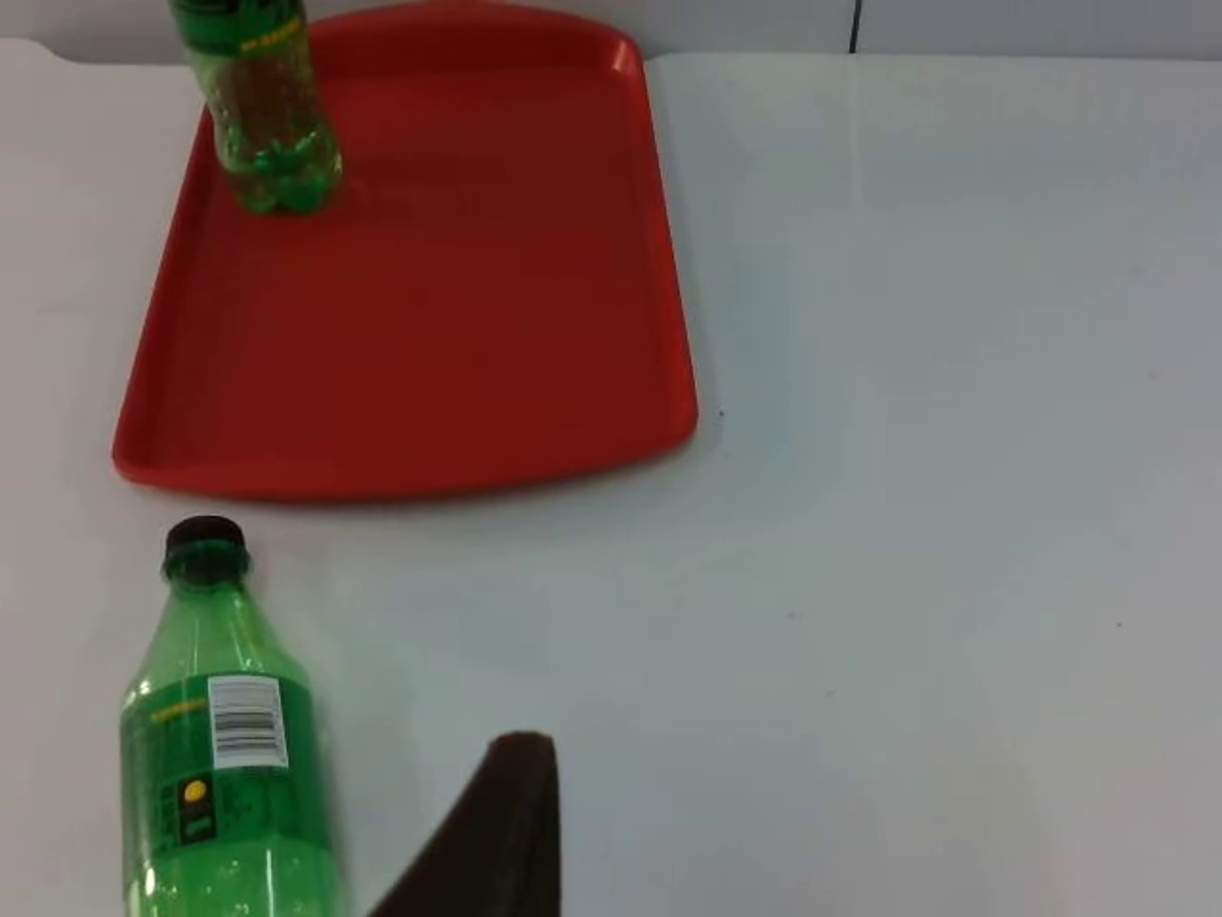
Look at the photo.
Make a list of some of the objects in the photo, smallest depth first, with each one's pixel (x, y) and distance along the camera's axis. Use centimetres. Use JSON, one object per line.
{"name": "green soda bottle", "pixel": [224, 810], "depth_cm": 36.0}
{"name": "green soda bottle", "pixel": [251, 60], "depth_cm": 57.0}
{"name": "red tray", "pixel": [487, 295], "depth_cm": 58.9}

